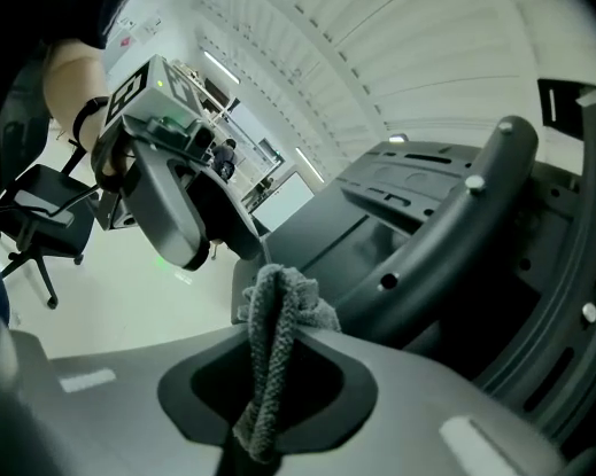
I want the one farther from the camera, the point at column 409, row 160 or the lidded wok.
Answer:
no lidded wok visible
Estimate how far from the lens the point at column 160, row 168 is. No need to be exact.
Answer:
3 inches
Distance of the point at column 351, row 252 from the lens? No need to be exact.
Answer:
13 inches
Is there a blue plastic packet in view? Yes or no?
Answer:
no
